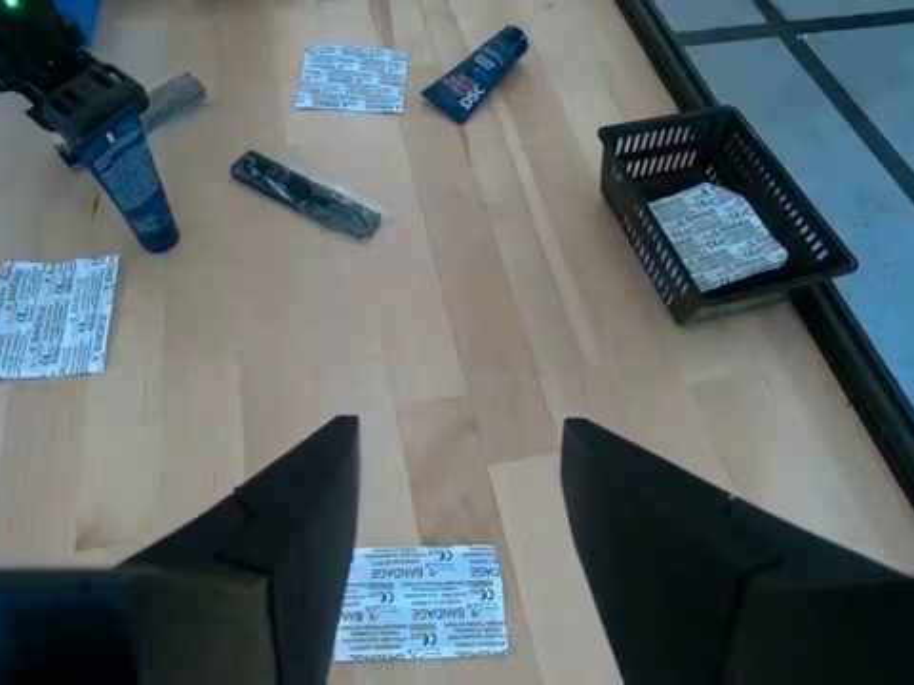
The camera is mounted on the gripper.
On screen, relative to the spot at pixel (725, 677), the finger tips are higher.
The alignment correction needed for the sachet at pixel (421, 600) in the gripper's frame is 0.3 centimeters left and 19.0 centimeters down.
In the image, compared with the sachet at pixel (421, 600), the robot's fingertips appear higher.
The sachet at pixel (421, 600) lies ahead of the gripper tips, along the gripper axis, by 16.4 centimeters.
